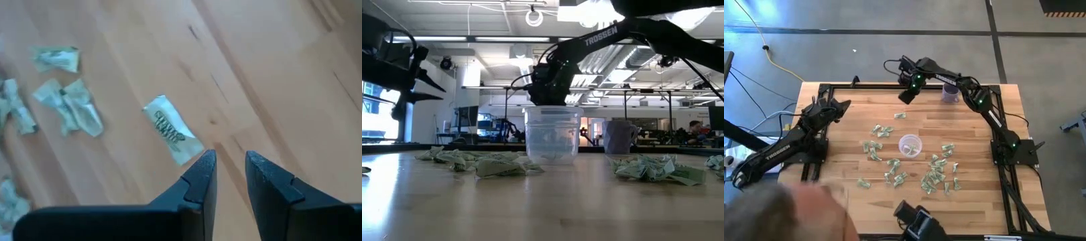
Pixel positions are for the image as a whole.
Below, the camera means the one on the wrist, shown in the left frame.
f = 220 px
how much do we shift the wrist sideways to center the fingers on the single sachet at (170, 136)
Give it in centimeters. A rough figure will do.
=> left: 5
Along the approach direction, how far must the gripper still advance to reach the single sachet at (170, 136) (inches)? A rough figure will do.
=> 3
